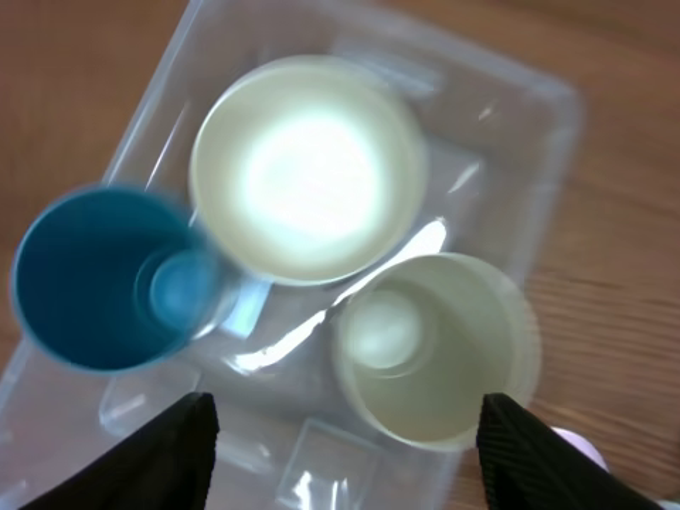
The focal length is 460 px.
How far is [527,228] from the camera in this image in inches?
17.44

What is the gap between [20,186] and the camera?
433 millimetres

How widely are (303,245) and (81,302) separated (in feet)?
0.605

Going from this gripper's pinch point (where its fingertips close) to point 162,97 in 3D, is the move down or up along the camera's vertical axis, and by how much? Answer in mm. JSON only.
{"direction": "up", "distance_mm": 147}

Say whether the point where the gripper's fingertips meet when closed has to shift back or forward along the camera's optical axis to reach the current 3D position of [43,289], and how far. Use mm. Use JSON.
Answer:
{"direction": "forward", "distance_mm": 138}

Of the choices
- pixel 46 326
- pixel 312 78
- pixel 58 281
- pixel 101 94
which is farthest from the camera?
pixel 101 94

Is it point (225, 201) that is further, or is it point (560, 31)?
point (560, 31)

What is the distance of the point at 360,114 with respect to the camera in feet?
1.231

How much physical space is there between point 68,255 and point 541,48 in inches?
18.46

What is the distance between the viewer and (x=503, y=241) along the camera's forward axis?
44.1 cm

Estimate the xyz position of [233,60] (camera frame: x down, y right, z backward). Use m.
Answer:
(-0.164, -0.090, -0.384)

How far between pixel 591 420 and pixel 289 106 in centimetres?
39.0

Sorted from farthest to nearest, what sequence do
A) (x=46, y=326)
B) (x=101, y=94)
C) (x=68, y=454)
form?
1. (x=101, y=94)
2. (x=68, y=454)
3. (x=46, y=326)

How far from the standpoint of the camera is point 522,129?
40.1 centimetres

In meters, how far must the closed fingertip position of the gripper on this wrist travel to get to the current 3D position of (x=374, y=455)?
0.349

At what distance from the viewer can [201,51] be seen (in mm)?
346

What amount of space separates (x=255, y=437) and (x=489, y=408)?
363 mm

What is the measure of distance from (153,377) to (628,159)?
502 mm

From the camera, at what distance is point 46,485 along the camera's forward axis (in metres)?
0.400

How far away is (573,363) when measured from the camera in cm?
42.7

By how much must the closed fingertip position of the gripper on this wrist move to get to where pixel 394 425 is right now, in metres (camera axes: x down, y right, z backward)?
(0.049, 0.027, -0.130)

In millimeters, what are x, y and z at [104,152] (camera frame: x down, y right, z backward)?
(-99, -227, -440)

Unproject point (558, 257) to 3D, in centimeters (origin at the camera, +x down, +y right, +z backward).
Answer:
(0.2, 21.0, -44.0)

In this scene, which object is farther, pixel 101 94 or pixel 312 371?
pixel 101 94

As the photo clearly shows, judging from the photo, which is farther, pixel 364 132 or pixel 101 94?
pixel 101 94

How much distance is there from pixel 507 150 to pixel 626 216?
136 millimetres

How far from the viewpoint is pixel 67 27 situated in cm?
45.6
